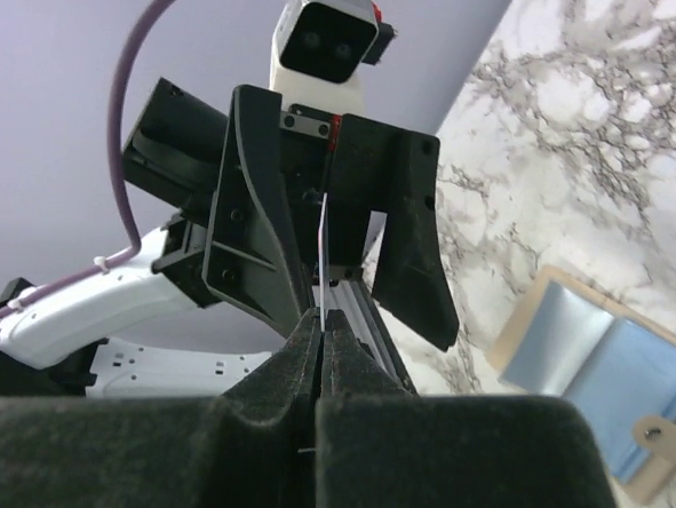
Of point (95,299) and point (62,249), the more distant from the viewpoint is point (62,249).
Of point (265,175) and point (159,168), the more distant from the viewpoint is point (159,168).
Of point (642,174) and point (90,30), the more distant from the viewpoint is point (90,30).
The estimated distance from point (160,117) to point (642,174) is 36.1cm.
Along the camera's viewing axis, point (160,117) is 26.9cm out.
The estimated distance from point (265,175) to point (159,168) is 12.1cm.
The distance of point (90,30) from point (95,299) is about 37.4cm.
